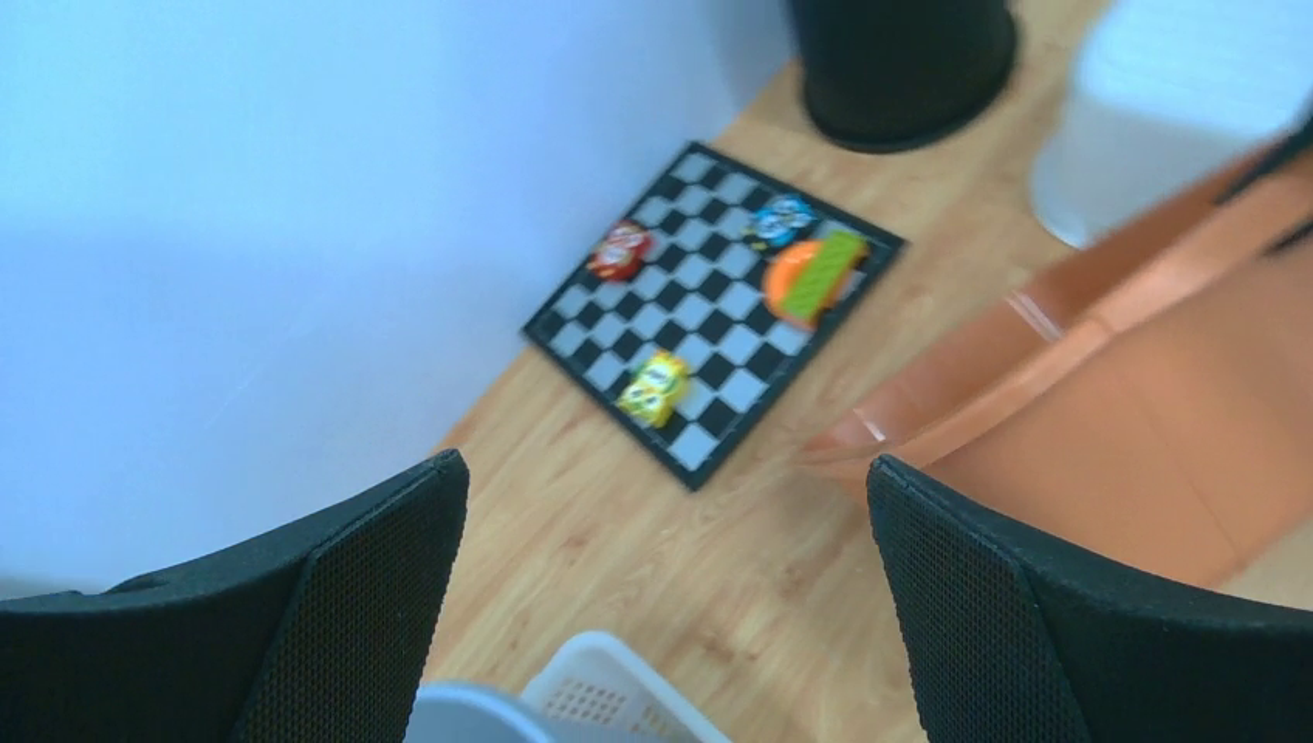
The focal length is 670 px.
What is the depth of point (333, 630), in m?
0.090
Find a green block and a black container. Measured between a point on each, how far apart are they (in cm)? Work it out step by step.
Green block: pixel (841, 251), depth ≈ 63.2 cm
Black container: pixel (909, 61), depth ≈ 62.9 cm
Gap across the image ≈ 19.2 cm
Depth gap = 63.2 - 62.9 = 0.3 cm
Total distance = √(gap across the image² + depth gap²) = √(19.2² + 0.3²) = 19.2 cm
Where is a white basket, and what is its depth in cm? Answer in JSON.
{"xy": [595, 688], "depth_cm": 52.5}
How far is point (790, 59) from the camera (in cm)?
84.9
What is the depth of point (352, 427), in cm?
71.9
